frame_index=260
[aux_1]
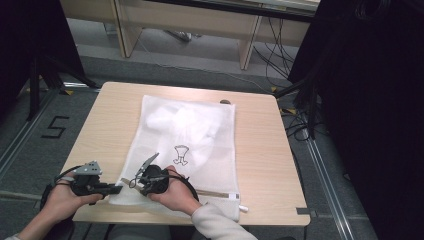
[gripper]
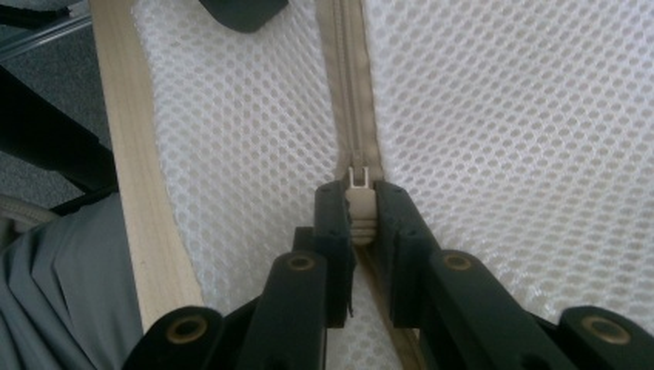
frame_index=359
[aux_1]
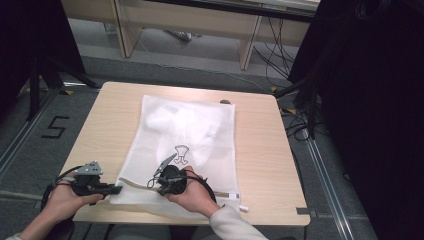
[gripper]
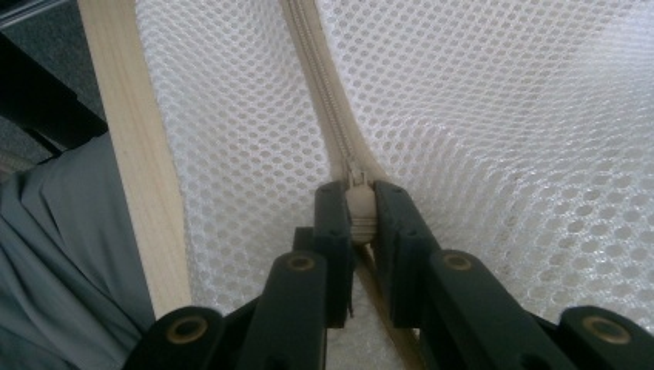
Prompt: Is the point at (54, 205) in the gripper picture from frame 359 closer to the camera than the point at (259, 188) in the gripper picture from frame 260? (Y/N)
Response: N.

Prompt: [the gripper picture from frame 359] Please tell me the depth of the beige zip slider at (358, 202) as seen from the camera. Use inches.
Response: 3.5 inches.

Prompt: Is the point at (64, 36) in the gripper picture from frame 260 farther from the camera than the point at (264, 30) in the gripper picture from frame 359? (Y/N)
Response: Y.

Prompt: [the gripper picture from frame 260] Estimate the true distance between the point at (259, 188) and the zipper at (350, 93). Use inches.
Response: 1.9 inches.

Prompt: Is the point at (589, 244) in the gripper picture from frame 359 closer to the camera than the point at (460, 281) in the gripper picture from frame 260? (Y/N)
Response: N.

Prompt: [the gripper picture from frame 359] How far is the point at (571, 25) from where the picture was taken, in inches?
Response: 5.2 inches.

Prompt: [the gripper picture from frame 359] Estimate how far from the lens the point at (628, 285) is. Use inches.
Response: 4.0 inches.

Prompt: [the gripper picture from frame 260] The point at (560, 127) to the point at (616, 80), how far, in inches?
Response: 1.0 inches.

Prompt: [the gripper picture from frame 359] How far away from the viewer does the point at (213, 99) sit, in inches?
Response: 4.3 inches.

